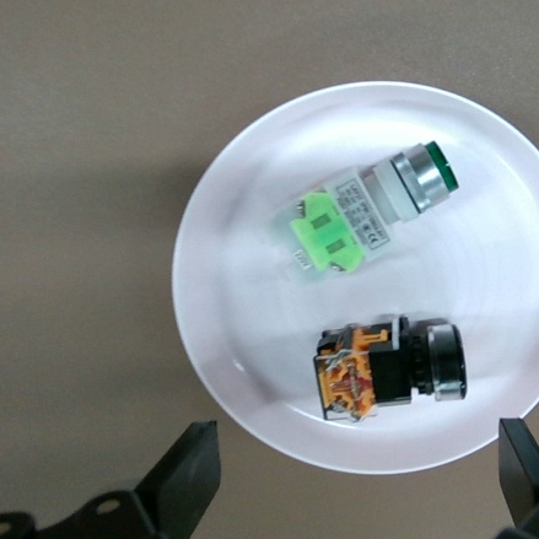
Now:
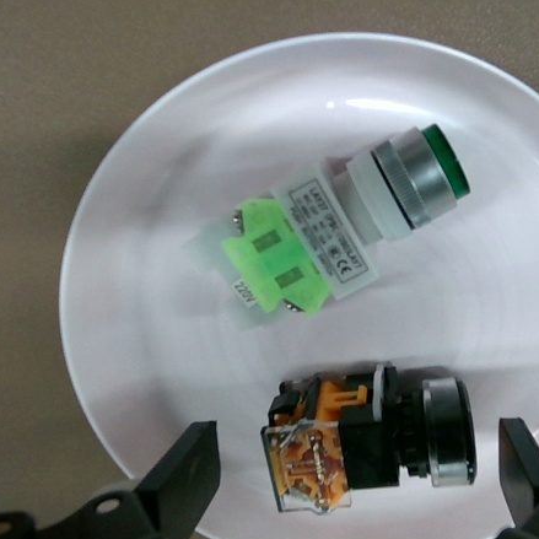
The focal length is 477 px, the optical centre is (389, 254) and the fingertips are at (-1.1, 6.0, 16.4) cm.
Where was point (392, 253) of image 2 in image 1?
[404, 232]
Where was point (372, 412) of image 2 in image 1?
[392, 344]
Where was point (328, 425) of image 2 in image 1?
[361, 353]
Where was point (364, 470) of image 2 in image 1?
[386, 387]
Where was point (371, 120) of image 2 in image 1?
[388, 139]
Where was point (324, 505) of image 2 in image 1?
[357, 415]
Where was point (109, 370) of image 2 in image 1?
[203, 322]
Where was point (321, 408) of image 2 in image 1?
[354, 344]
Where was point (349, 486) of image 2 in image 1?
[375, 400]
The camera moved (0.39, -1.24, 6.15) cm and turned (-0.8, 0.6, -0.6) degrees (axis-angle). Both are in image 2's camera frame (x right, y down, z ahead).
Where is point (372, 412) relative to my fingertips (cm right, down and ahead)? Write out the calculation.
In image 1: (392, 344)
Lens distortion: small
With the camera's turn undone = (392, 344) rotated by (0.8, -0.6, 0.6) degrees = (386, 337)
Disparity in y = 337 - 412 = -75 px
Pixels from centre = 337 - 254 = 83 px
Depth = (focal length * move down - pixels from centre * move ahead) / disparity = (477 * (-1.24) - 83 * 6.15) / (-75) = (-591.48 - 510.45) / (-75) = -1101.93 / (-75) = 14.7 cm
Right of the camera = (x - centre x) * depth / focal length = (372 - 389) * 14.7 / 477 = -0.5 cm
Down from the camera = (y - centre y) * depth / focal length = (412 - 254) * 14.7 / 477 = 4.9 cm
Offset = (right, down, depth) - fingertips = (-0.5, 4.9, 14.7) - (-1.1, 6.0, 16.4) = (0.6, -1.1, -1.7) cm
Between the fingers? maybe
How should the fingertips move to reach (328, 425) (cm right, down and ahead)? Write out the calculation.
In image 1: (361, 353)
Lens distortion: small
With the camera's turn undone = (361, 353) rotated by (0.8, -0.6, 0.6) degrees = (355, 346)
Disparity in y = 346 - 425 = -79 px
Pixels from centre = 346 - 254 = 92 px
Depth = (focal length * move down - pixels from centre * move ahead) / disparity = (477 * (-1.24) - 92 * 6.15) / (-79) = (-591.48 - 565.8) / (-79) = -1157.28 / (-79) = 14.6 cm
Right of the camera = (x - centre x) * depth / focal length = (328 - 389) * 14.6 / 477 = -1.9 cm
Down from the camera = (y - centre y) * depth / focal length = (425 - 254) * 14.6 / 477 = 5.2 cm
Offset = (right, down, depth) - fingertips = (-1.9, 5.2, 14.6) - (-1.1, 6.0, 16.4) = (-0.8, -0.8, -1.8) cm
Between the fingers? yes
